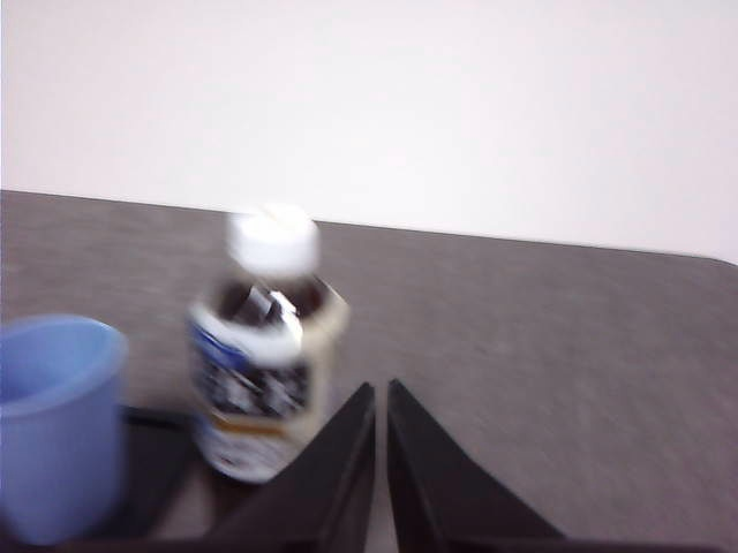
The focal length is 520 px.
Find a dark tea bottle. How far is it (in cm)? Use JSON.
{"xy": [263, 347], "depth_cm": 19.3}
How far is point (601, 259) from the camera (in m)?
0.69
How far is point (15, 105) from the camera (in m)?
0.72
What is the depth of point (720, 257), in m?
0.72
